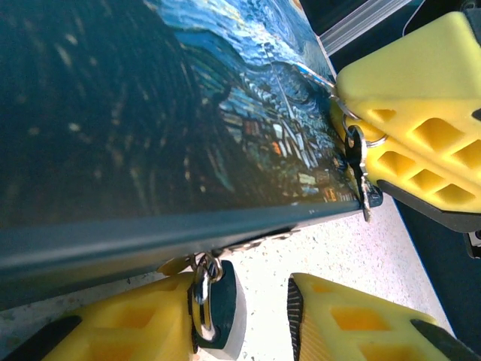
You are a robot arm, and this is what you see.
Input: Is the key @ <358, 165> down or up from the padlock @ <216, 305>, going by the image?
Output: Up.
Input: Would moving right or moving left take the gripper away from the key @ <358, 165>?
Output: Left.
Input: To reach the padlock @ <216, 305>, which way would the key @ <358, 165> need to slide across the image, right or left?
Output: Left.
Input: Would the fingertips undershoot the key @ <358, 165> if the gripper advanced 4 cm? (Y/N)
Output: N.
